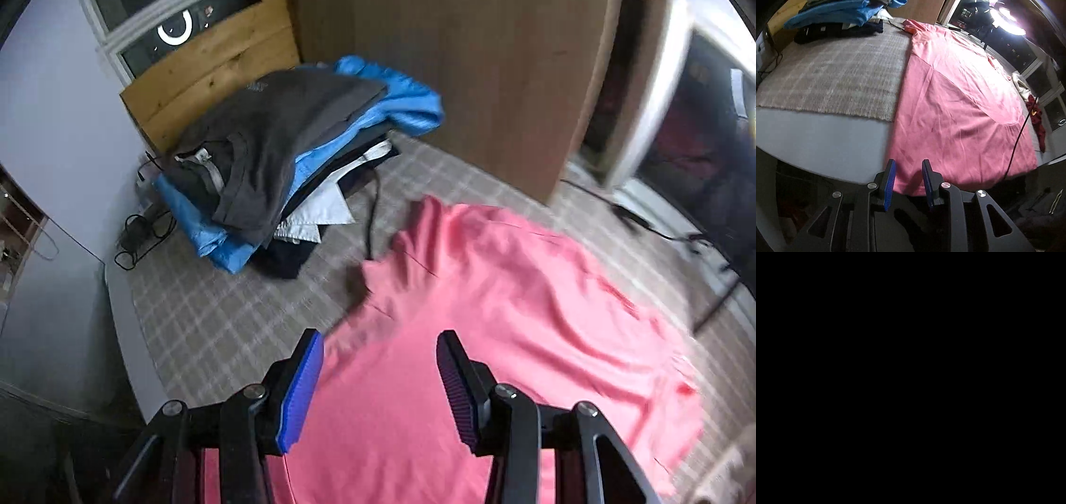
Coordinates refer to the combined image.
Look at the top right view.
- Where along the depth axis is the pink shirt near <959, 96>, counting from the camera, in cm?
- Approximately 19.8 cm.
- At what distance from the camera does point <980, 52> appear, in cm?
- Depth: 41.2 cm.
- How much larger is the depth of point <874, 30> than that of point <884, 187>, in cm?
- Estimated 15.9 cm.
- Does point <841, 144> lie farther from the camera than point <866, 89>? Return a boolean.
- false
